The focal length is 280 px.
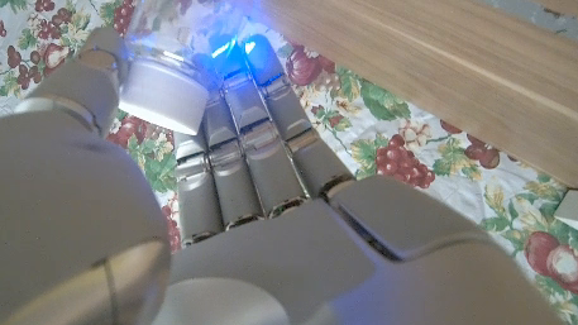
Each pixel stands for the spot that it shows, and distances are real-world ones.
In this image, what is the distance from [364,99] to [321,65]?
0.091 m

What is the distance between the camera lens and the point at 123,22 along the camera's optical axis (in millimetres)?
537

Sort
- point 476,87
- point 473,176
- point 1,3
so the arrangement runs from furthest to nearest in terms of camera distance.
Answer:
point 1,3, point 473,176, point 476,87

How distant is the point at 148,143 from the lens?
0.518 meters

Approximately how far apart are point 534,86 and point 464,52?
6.9 cm

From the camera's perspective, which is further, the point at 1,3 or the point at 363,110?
the point at 1,3

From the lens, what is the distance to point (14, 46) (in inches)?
21.96

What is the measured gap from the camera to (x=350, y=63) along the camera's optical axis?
19.19 inches

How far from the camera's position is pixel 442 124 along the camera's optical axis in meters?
0.512

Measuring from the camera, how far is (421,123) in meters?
0.511

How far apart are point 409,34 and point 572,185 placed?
1.125 feet

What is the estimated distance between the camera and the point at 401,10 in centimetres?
31.2

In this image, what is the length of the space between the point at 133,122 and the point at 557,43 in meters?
0.584

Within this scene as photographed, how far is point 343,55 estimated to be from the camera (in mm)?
474

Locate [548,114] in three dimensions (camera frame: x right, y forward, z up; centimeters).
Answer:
(26.9, 35.8, 4.8)

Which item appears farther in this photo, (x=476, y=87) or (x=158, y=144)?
(x=158, y=144)

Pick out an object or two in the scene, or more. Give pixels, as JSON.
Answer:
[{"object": "clear medicine bottle", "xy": [181, 10]}]

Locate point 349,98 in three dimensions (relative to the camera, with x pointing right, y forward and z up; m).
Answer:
(0.099, 0.511, 0.103)
